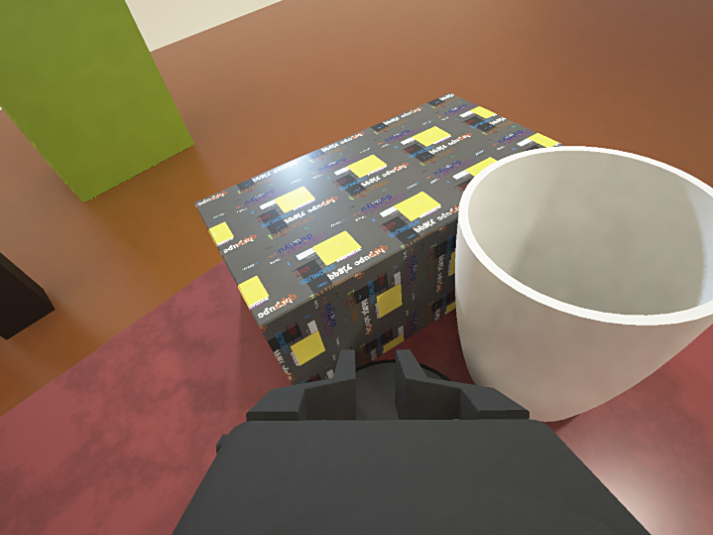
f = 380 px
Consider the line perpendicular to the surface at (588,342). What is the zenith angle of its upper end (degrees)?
89

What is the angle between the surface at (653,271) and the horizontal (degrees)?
86

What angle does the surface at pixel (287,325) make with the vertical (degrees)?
0

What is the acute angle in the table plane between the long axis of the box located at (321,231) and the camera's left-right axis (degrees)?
32

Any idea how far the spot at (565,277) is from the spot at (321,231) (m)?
0.146

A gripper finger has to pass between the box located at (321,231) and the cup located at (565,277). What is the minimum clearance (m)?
0.005

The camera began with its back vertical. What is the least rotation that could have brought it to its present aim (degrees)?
48

